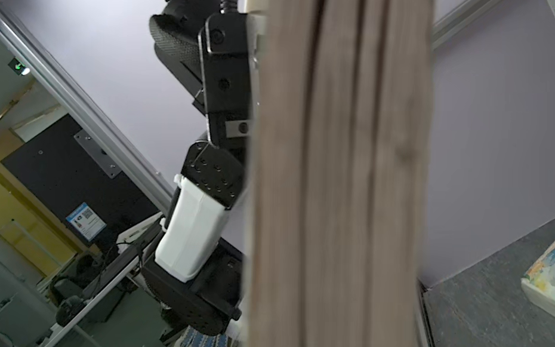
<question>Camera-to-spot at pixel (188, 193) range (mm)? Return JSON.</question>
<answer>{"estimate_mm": 392}</answer>
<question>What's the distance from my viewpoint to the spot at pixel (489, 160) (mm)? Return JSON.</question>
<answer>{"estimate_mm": 690}</answer>
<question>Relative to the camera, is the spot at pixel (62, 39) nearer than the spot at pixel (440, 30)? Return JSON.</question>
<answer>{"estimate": false}</answer>
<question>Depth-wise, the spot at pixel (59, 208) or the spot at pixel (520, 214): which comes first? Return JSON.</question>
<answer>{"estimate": "spot at pixel (520, 214)"}</answer>
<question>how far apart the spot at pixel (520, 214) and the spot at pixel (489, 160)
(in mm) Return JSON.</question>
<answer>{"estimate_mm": 120}</answer>
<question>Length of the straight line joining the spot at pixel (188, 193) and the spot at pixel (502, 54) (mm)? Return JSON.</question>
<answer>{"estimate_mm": 550}</answer>
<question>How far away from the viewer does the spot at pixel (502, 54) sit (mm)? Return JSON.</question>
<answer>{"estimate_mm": 621}</answer>
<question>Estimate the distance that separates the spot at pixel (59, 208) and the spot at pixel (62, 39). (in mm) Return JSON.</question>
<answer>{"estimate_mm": 322}</answer>
